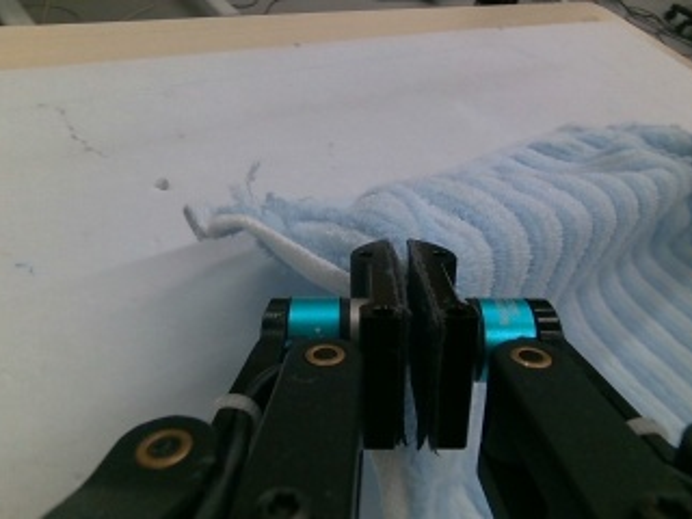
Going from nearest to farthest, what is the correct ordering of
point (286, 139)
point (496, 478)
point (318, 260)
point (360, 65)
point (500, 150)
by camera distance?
point (496, 478) → point (318, 260) → point (286, 139) → point (500, 150) → point (360, 65)

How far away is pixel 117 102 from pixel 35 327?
0.121m

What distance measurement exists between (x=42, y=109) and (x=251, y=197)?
10.1 centimetres

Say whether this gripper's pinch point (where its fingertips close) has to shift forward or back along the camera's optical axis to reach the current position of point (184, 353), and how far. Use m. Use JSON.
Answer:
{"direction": "forward", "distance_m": 0.037}

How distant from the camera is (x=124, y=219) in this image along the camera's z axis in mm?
178

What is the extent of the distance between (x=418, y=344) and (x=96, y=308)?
11.6cm

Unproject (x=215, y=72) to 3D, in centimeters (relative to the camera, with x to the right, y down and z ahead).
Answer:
(-7.1, -10.1, 25.5)

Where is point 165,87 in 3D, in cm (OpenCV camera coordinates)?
(-9.0, -8.6, 23.6)

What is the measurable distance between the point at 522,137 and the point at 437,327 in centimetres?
24.7

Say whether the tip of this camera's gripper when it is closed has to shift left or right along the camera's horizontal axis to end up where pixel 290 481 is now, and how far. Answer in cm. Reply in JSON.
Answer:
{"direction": "left", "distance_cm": 1.7}

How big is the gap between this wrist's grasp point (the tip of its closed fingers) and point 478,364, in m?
0.037

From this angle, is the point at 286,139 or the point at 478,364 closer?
the point at 478,364

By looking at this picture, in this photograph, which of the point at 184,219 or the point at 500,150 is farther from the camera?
the point at 500,150

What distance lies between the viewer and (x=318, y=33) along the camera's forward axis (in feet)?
1.022

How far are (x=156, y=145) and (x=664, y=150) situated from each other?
235mm

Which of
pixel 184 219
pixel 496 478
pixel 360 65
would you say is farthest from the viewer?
pixel 360 65

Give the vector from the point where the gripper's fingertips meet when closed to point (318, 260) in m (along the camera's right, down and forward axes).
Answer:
(-0.018, -0.007, 0.005)

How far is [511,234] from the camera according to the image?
0.530 feet

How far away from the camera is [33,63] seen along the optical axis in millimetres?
223

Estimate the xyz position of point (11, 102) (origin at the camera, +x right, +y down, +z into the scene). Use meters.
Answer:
(-0.144, -0.068, 0.203)

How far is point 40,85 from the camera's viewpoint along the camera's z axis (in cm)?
21.4

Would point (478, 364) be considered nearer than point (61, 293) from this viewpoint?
Yes

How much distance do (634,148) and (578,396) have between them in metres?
0.193

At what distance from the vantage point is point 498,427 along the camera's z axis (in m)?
0.070

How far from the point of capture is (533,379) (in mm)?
66

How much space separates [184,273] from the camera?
16.9cm

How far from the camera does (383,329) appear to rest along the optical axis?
0.079 meters
